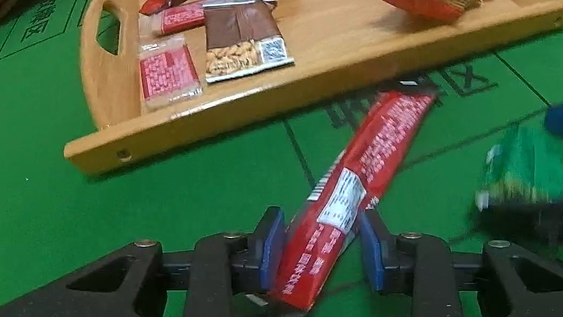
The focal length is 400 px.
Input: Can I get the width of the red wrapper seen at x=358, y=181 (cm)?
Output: 2.3 centimetres, roughly.
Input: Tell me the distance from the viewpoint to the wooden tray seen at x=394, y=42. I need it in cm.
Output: Depth: 22.2 centimetres.
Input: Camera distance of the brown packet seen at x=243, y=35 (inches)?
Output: Its depth is about 9.6 inches.
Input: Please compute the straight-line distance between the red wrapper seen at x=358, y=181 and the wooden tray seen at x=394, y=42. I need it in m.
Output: Somewhere around 0.090 metres.
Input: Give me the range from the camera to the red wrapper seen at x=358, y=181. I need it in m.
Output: Maybe 0.174 metres.
